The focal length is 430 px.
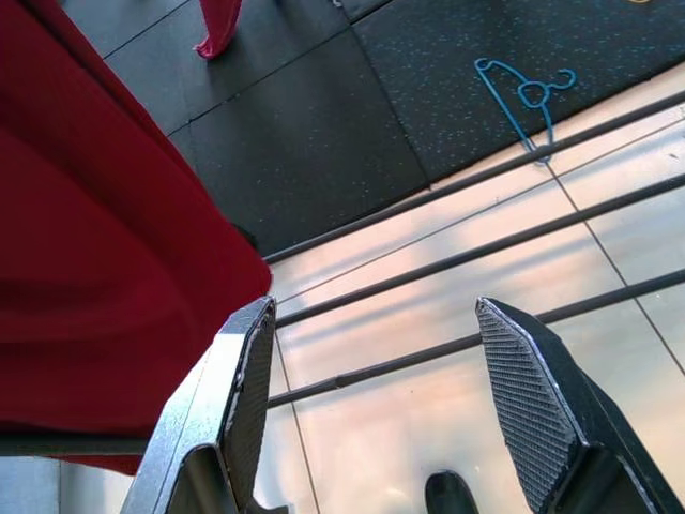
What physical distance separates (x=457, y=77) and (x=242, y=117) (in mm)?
473

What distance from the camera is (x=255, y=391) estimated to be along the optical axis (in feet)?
0.28

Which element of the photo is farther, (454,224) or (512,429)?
(454,224)

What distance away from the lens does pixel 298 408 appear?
0.71 metres

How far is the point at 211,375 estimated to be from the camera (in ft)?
0.25

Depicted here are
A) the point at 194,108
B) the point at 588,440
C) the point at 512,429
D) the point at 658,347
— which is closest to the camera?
the point at 588,440

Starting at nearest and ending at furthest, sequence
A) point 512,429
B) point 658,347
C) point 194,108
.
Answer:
point 512,429, point 658,347, point 194,108

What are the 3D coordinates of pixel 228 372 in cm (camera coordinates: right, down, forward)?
(-2.1, 2.2, 7.8)

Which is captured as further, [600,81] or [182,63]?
[182,63]

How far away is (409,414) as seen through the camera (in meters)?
0.65

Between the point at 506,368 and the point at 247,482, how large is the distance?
0.06m

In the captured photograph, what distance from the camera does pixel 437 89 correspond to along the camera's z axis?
2.644 ft

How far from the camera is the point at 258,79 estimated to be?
1002 mm

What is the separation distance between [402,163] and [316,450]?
0.51 metres

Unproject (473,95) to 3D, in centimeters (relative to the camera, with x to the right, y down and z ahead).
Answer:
(23.3, -27.8, 77.3)

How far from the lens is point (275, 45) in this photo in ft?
3.36

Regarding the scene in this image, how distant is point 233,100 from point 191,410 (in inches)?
40.82

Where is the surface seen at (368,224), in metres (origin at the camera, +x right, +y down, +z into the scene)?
(0.045, -0.048, 0.762)

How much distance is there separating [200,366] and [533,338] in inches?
2.53

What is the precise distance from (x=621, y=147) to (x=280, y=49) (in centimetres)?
73.6

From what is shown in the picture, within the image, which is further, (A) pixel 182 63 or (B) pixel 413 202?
(A) pixel 182 63

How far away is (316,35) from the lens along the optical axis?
979 mm

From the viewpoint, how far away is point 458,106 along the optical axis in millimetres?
775
